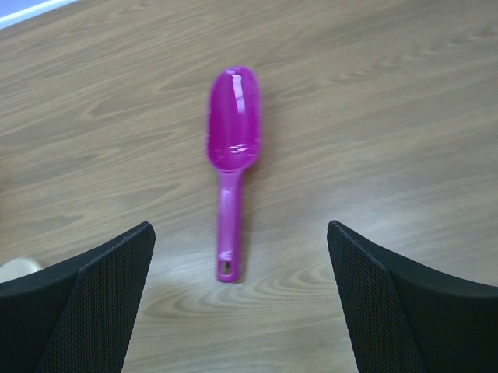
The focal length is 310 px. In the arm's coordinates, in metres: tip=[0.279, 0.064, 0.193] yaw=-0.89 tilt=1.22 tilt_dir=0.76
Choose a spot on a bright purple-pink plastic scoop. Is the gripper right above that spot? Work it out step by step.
Bright purple-pink plastic scoop: pixel (234, 112)
Going straight down, the gripper lands at: (286, 263)
Offset right in the picture ≈ -0.043 m
Offset up in the picture ≈ 0.161 m
Picture right, in the arm's axes = (cos(yaw), sin(yaw)) = (cos(-0.89), sin(-0.89)) = (0.629, -0.777)
Picture up, in the arm's axes = (-sin(yaw), cos(yaw)) = (0.777, 0.629)
Move = offset right × picture right + offset up × picture up = -0.043 × (0.629, -0.777) + 0.161 × (0.777, 0.629) = (0.098, 0.135) m
Goal = tip + move = (0.279, 0.064) + (0.098, 0.135) = (0.377, 0.199) m
Distance to move = √(0.098² + 0.135²) = 0.167 m
Lined up (within 0.02 m)? 0.167 ≥ 0.02, so no
